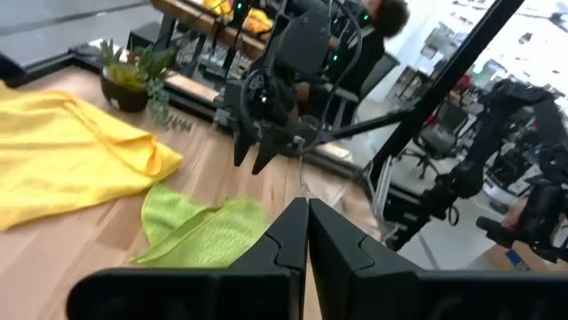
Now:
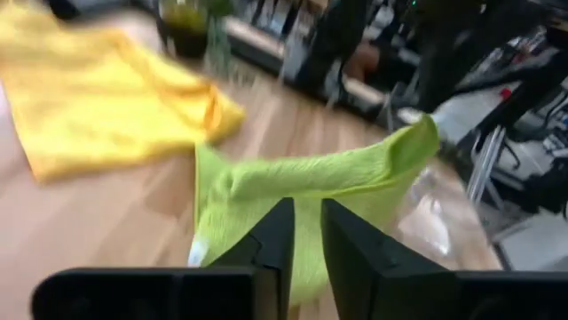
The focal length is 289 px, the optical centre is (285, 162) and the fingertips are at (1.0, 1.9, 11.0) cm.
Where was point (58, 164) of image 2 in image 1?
[18, 216]
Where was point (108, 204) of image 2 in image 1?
[66, 244]
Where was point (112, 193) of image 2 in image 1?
[68, 234]
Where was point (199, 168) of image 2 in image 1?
[143, 207]
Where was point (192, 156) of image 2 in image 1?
[137, 197]
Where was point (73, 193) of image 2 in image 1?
[32, 237]
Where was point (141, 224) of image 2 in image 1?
[95, 259]
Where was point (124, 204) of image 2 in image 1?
[79, 244]
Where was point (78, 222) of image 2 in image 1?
[40, 261]
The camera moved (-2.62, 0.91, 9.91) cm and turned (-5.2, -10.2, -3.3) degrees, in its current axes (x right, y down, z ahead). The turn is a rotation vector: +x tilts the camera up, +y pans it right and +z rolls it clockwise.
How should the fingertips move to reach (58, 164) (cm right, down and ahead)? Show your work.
Same point in image 1: (18, 216)
Lens distortion: small
Corrected for the turn = (18, 216) rotated by (5.2, 10.2, 3.3) degrees = (101, 172)
Parallax in x = 101 − 58 = 43 px
Pixels from centre = 101 − 285 = -184 px
Depth = (focal length × move right − pixels from centre × move ahead) ÷ parallax = (289 × (-2.62) − (-184) × 9.91) ÷ 43 = (-757.18 − (-1823.44)) ÷ 43 = 1066.26 ÷ 43 = 24.8 cm
Right of the camera ≈ -19.9 cm
Down from the camera ≈ 0.2 cm
Offset = (right, down, depth) − fingertips = (-19.9, 0.2, 24.8) − (1.0, 1.9, 11.0) = (-20.9, -1.7, 13.8) cm
If I closed now, would that point be between the fingertips? no
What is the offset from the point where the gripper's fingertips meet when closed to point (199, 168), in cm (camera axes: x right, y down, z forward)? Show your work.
Same point in image 1: (143, 207)
Lens distortion: small
Corrected for the turn = (143, 207) rotated by (5.2, 10.2, 3.3) degrees = (202, 172)
Parallax in y = 172 − 168 = 4 px, too small to triangulate
Depth by eye ≈ 30.8 cm
Right of the camera = (x − centre x) × depth ÷ focal length = (199 − 285) × 30.8 ÷ 289 = -9.2 cm
Down from the camera = (y − centre y) × depth ÷ focal length = (168 − 162) × 30.8 ÷ 289 = 0.6 cm
Offset = (right, down, depth) − fingertips = (-9.2, 0.6, 30.8) − (1.0, 1.9, 11.0) = (-10.2, -1.3, 19.8) cm
If I closed now, would that point be between the fingertips? no
